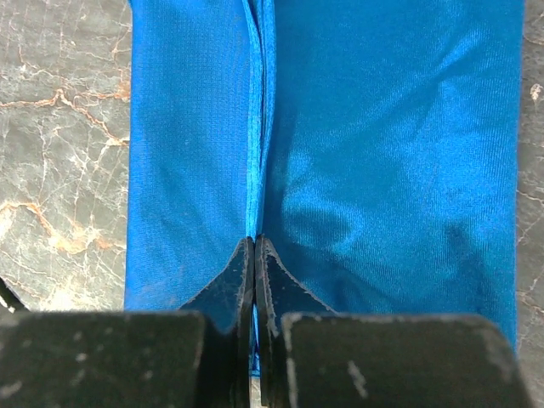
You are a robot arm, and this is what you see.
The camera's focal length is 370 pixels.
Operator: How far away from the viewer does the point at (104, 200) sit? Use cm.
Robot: 19.1 cm
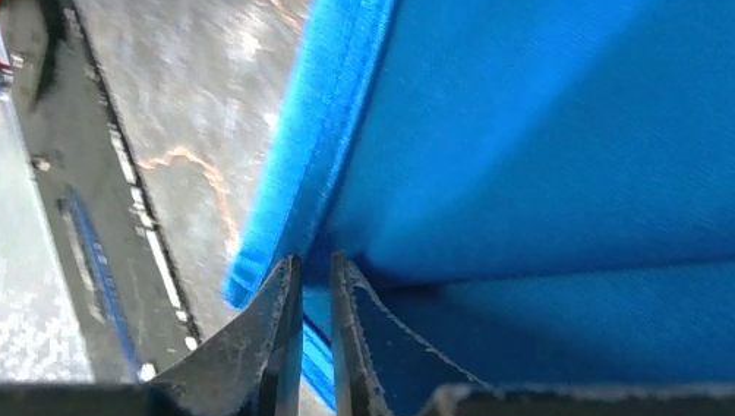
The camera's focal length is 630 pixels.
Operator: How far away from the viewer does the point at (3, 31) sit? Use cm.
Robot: 34.4 cm
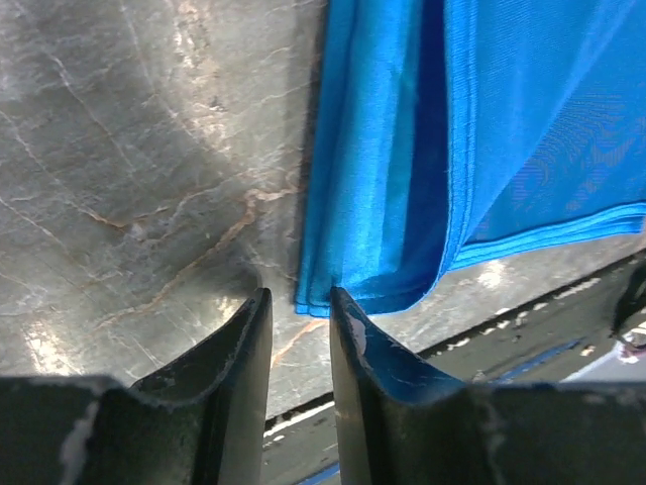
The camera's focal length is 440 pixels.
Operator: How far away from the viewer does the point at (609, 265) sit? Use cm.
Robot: 31.5 cm
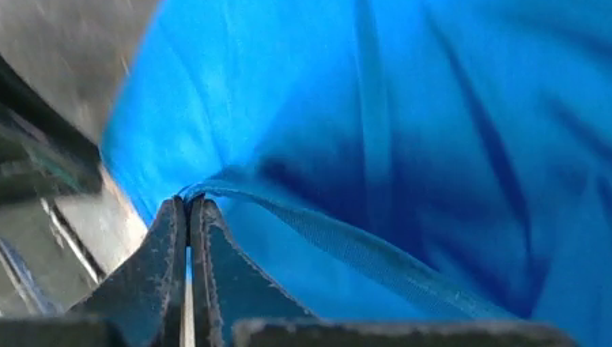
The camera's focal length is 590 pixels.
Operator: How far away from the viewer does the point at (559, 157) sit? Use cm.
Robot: 18.0 cm
